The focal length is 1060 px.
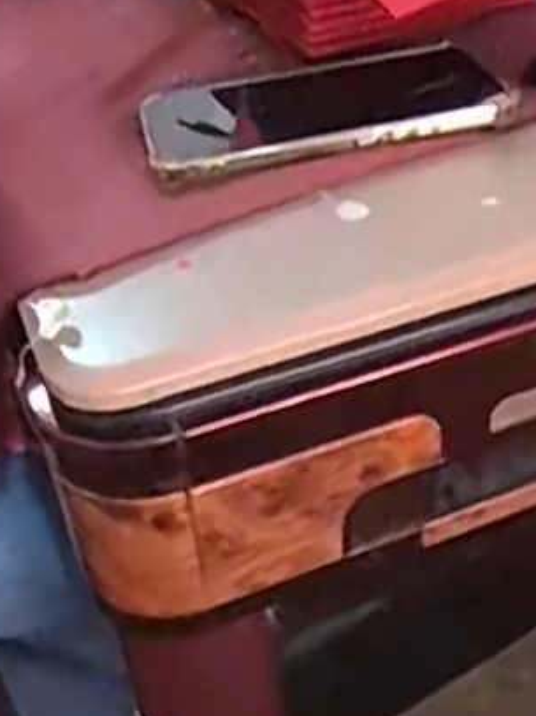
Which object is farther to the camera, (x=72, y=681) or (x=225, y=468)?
(x=72, y=681)

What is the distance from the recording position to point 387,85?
0.597 metres

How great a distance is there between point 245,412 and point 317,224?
0.093 meters

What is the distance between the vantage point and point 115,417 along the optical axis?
1.203 ft

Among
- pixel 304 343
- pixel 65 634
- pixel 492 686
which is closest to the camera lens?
pixel 304 343

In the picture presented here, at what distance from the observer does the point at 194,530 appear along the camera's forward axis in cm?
39.8

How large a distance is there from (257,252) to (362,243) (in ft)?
0.141

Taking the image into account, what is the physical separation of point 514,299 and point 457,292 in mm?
24

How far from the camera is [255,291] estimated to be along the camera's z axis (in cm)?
41.3

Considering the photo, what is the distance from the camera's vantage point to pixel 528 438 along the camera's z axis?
460 mm

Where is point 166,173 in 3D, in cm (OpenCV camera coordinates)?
(-4.2, -7.6, 43.7)

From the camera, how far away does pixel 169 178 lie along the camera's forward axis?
0.437m

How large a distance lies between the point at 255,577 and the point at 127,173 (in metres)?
0.172

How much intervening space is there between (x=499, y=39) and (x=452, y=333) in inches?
11.02

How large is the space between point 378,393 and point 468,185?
0.336 ft

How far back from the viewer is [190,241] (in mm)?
412

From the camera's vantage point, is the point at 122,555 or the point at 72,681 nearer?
the point at 122,555

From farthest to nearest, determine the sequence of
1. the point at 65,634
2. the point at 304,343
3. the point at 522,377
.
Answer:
the point at 65,634 → the point at 522,377 → the point at 304,343

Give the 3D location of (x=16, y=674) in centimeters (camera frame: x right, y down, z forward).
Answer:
(-15.8, 20.0, 68.8)

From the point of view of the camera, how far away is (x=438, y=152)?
17.75 inches

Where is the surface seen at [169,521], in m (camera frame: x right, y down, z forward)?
(-0.036, 0.059, 0.392)

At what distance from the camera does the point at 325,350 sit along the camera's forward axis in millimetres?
380
